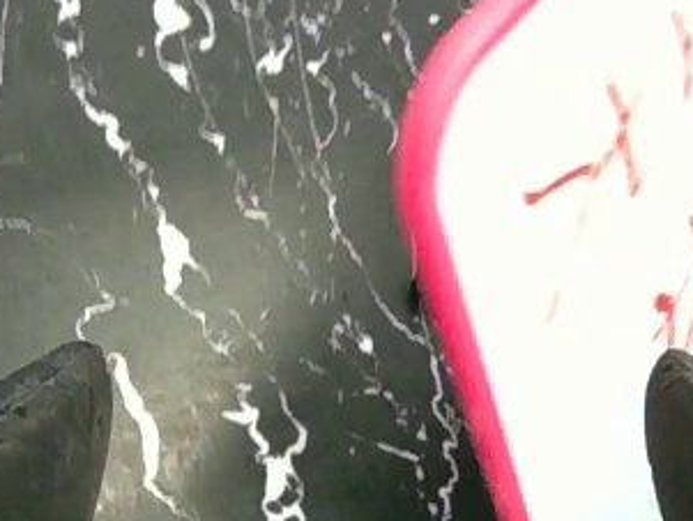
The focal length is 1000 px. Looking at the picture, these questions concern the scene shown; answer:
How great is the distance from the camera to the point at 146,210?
1.310 feet

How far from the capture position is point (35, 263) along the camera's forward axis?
0.382m

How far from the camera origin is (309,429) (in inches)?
15.16

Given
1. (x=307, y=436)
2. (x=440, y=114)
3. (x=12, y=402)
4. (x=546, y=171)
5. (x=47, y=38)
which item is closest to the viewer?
(x=12, y=402)

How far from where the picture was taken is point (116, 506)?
360 mm

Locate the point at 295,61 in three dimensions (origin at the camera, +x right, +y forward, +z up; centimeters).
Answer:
(-2.2, 43.8, 8.8)

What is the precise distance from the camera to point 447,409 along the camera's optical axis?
1.316 feet

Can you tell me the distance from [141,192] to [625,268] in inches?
8.47

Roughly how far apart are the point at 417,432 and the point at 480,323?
0.199m

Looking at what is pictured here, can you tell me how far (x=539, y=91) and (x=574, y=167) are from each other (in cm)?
2.9

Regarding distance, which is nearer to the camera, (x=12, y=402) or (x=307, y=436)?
(x=12, y=402)

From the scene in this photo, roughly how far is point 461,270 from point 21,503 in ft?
0.324

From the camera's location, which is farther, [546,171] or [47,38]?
[47,38]

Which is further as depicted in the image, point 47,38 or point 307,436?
point 47,38

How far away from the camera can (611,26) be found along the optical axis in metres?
0.202

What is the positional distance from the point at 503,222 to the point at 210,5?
278 mm

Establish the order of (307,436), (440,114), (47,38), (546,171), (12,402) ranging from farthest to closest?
(47,38) → (307,436) → (546,171) → (440,114) → (12,402)

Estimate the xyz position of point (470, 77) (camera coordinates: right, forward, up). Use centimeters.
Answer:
(2.2, 17.0, 3.1)

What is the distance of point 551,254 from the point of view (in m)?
0.217

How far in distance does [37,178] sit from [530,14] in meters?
0.265

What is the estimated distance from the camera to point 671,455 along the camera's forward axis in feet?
0.441

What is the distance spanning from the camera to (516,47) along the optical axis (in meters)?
0.177

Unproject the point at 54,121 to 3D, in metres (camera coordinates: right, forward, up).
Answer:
(-0.116, 0.403, 0.056)
